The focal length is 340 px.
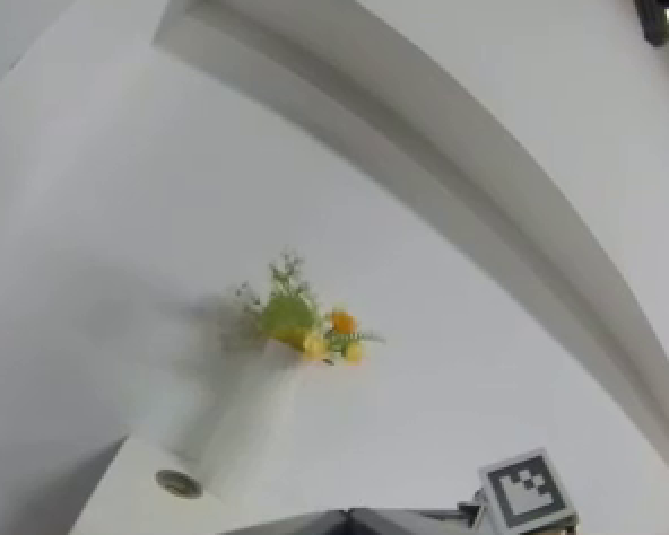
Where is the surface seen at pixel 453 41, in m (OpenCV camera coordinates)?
(0.194, -0.388, 0.535)

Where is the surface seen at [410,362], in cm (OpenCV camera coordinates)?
(14.4, 17.5, 61.3)

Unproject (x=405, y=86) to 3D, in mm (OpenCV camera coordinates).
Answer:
(124, -326, 595)

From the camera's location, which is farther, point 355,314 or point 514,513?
point 355,314

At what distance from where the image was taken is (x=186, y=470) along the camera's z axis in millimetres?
409

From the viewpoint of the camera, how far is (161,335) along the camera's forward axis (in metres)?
0.47

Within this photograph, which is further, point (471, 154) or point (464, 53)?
point (471, 154)

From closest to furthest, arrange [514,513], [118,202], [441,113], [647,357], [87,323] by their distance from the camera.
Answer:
[514,513], [87,323], [118,202], [441,113], [647,357]

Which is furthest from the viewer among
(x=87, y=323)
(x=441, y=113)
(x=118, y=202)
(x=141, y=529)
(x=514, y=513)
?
(x=441, y=113)

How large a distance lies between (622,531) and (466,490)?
3.758 ft

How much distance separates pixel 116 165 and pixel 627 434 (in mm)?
1637

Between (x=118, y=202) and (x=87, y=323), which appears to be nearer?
(x=87, y=323)

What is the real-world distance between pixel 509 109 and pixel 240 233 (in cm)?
50.4

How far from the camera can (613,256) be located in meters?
0.64

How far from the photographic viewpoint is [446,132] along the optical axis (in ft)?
2.10

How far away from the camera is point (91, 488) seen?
1.264 feet

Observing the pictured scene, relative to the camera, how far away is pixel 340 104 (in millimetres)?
636

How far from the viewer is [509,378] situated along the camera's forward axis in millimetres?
703

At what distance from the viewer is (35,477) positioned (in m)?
0.36

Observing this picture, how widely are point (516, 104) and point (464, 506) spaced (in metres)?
0.64

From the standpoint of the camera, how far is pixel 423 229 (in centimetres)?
66.2

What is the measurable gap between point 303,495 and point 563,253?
773 mm

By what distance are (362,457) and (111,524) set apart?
1.432ft
